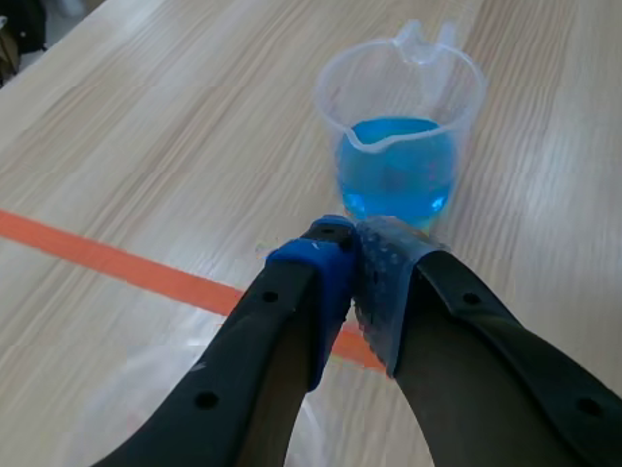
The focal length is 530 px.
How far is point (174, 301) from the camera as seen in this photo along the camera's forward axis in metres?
0.33

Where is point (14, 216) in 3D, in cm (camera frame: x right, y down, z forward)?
(-22.1, -1.3, 39.0)

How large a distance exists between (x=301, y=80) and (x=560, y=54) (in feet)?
0.71

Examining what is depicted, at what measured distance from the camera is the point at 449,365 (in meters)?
0.08

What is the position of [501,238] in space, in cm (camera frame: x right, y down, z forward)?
(11.8, 0.3, 33.0)

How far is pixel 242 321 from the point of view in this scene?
0.08 metres

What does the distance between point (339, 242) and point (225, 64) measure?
0.43 meters

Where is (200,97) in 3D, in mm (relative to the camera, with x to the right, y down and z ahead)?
(-96, -118, 462)

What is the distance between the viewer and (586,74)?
0.43 meters

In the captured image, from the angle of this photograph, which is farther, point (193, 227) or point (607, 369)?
point (193, 227)

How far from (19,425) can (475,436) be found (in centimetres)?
28.9

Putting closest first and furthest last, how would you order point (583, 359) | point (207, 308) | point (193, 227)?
point (583, 359) < point (207, 308) < point (193, 227)

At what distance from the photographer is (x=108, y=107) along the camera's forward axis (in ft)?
1.54

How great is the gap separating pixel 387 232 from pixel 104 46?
52.3cm

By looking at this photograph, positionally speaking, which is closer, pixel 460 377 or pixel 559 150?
pixel 460 377

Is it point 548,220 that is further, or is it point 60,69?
point 60,69

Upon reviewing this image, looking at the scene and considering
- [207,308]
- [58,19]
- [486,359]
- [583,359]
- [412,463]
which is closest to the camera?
[486,359]

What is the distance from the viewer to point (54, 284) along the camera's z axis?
1.132ft

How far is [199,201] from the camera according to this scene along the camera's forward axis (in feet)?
1.24

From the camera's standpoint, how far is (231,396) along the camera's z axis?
6.3cm

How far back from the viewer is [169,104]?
1.508ft

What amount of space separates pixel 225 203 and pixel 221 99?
12.6 centimetres

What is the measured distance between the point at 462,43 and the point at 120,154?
30.7cm
